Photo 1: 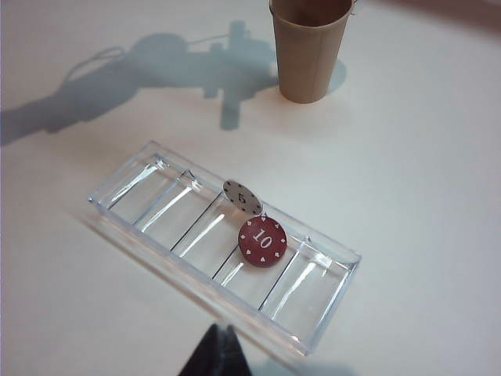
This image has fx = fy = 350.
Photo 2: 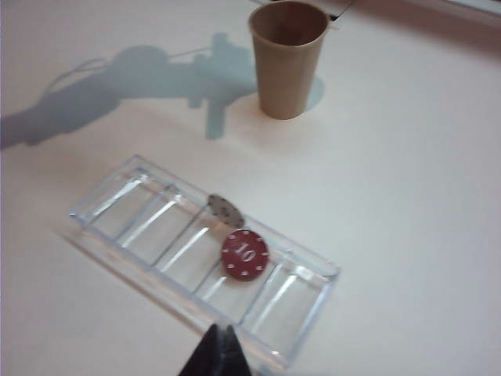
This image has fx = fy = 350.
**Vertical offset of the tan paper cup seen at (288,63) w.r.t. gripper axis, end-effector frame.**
up 0.5 centimeters

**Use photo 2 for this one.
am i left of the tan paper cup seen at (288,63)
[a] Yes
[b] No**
a

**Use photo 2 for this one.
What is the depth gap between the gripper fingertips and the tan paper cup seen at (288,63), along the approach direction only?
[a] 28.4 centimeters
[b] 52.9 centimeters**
a

